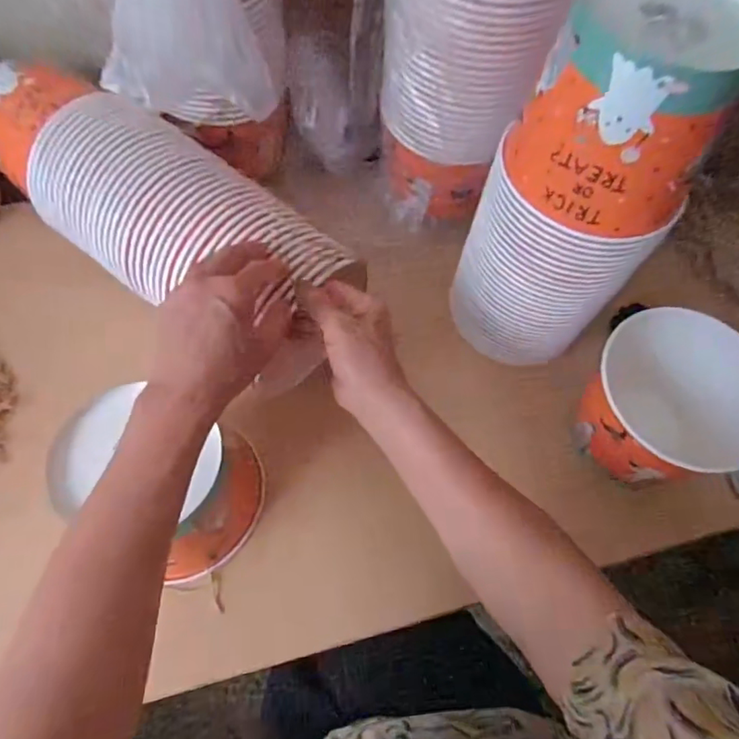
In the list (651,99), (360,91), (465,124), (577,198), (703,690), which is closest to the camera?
(703,690)

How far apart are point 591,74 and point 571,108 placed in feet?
0.09

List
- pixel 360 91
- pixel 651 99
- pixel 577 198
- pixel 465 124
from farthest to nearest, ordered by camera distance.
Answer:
pixel 360 91 → pixel 465 124 → pixel 577 198 → pixel 651 99

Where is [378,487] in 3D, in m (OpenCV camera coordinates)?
(0.011, 0.127, 0.573)

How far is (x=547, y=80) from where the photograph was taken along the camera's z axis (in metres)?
0.38

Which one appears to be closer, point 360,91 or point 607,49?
point 607,49

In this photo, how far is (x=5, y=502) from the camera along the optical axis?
54.4 cm

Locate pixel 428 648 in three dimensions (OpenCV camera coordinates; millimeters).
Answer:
(60, 280, 533)

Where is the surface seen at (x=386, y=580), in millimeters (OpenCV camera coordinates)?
(19, 220, 554)

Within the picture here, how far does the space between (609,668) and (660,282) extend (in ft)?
2.00

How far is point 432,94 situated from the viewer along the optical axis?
504 millimetres

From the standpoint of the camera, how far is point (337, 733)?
18.87 inches

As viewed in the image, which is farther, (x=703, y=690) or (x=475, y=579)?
(x=475, y=579)

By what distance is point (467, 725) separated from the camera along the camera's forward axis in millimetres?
464

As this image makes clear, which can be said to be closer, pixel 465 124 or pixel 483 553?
pixel 483 553

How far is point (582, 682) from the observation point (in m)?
0.34

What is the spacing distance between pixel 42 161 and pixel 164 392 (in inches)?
12.98

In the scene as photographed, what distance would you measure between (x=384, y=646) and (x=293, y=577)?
116mm

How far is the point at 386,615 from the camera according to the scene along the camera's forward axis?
21.53 inches

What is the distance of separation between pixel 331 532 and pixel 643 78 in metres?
0.47

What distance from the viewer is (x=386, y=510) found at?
56.8cm

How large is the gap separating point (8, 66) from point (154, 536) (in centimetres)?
55.6

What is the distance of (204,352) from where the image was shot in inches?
14.49
